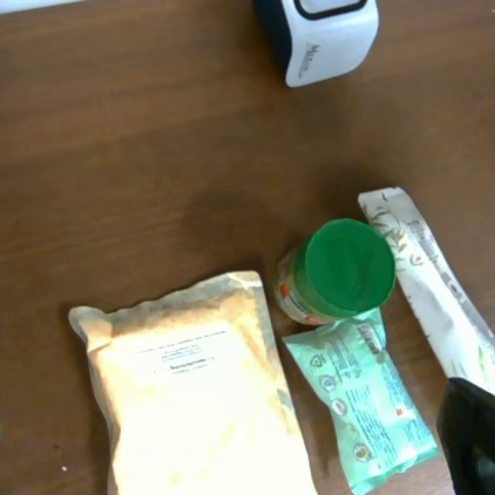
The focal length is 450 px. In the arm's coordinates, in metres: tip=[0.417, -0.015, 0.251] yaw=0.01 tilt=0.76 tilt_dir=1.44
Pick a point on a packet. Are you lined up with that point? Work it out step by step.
Packet: pixel (187, 376)
Spot straight below the gripper: (174, 390)
Error right in the image ≈ 0.009 m
Error up in the image ≈ 0.010 m
Image right, in the arm's axes = (cos(yaw), sin(yaw)) = (cos(0.01), sin(0.01)) = (1.000, 0.010)
Image up, in the arm's axes = (-sin(yaw), cos(yaw)) = (-0.010, 1.000)
Move = error right × image right + error up × image up = 0.009 × (1.000, 0.010) + 0.010 × (-0.010, 1.000) = (0.009, 0.010) m
New position = tip + move = (0.417, -0.015) + (0.009, 0.010) = (0.426, -0.005) m
Length of the move = √(0.009² + 0.010²) = 0.013 m
Lined up (within 0.02 m)? 0.013 < 0.02, so yes
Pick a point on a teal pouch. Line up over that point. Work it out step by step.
Teal pouch: pixel (387, 442)
Spot straight below the gripper: (174, 390)
Error right in the image ≈ 0.154 m
Error up in the image ≈ -0.036 m
Image right, in the arm's axes = (cos(yaw), sin(yaw)) = (cos(0.01), sin(0.01)) = (1.000, 0.010)
Image up, in the arm's axes = (-sin(yaw), cos(yaw)) = (-0.010, 1.000)
Move = error right × image right + error up × image up = 0.154 × (1.000, 0.010) + (-0.036) × (-0.010, 1.000) = (0.154, -0.034) m
New position = tip + move = (0.417, -0.015) + (0.154, -0.034) = (0.571, -0.049) m
Length of the move = √(0.154² + (-0.034)²) = 0.158 m
Lined up already (within 0.02 m)? 0.158 ≥ 0.02, so no
